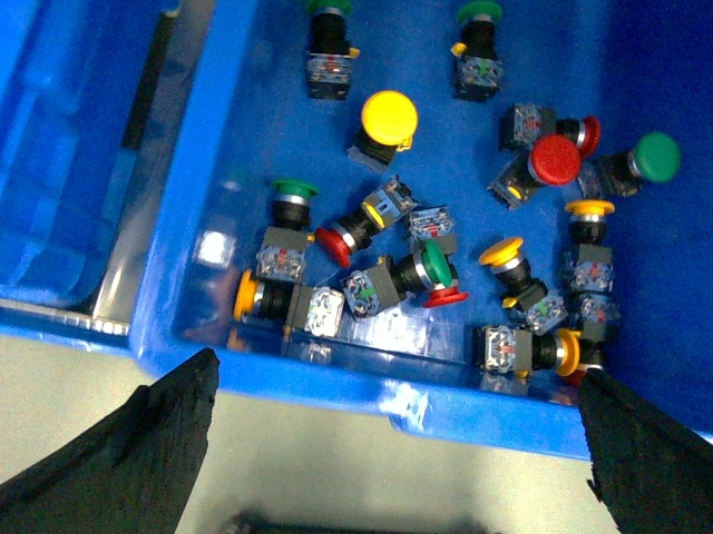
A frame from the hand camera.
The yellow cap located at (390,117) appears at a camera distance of 31.0 cm.
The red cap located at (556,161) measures 3.9 cm across.
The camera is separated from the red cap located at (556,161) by 31.7 cm.
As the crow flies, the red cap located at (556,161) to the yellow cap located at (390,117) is 12.3 cm.
